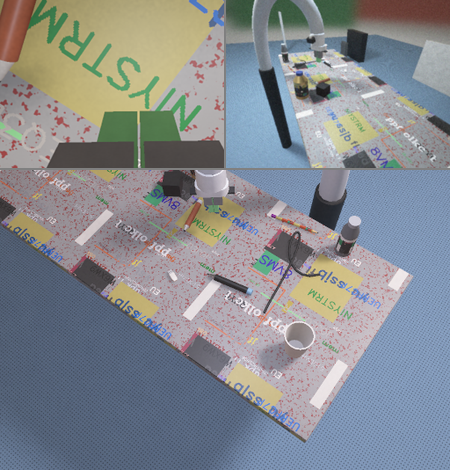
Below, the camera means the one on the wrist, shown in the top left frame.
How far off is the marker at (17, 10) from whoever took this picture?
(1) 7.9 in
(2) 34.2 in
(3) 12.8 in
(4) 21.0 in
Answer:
(1) 7.9 in
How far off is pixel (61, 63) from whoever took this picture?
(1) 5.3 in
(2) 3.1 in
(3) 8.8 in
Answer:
(3) 8.8 in
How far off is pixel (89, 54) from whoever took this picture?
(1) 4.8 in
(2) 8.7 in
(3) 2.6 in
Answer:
(2) 8.7 in
